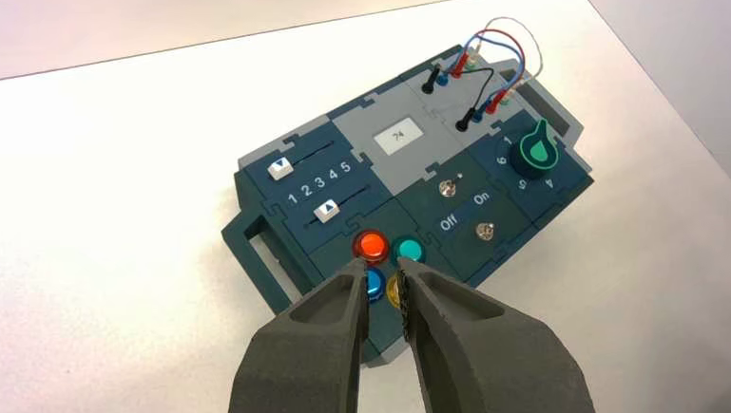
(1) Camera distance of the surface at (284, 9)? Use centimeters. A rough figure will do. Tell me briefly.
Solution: The surface at (284, 9) sits 56 centimeters from the camera.
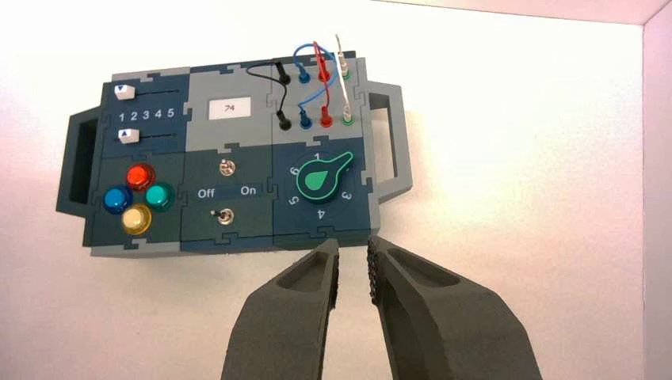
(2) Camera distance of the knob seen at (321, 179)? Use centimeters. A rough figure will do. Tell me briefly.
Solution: The knob seen at (321, 179) sits 33 centimeters from the camera.
